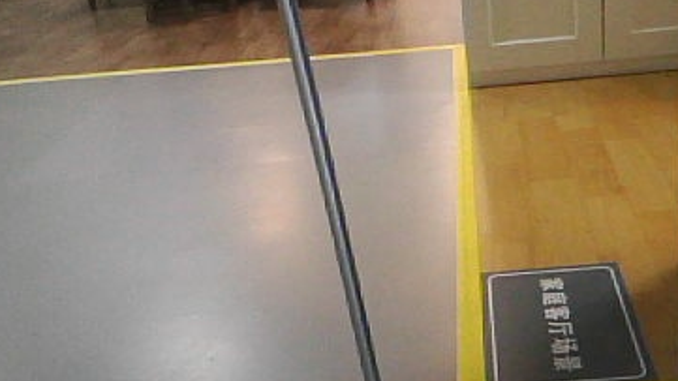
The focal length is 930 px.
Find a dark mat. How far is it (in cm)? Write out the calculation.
Pixel: (564, 321)
Edges: (487, 333), (633, 322)
Size in the image = √((633 - 487)² + (333 - 322)²) = 146 px
Actual size ≈ 29.0 cm
Depth = focal length · actual size / size in the image = 930 · 29.0 / 146 = 184.7 cm
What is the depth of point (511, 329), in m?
1.851
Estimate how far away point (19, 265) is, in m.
2.338
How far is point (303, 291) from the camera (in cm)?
206.8
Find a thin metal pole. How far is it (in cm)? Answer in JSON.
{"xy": [327, 186], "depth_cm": 124.7}
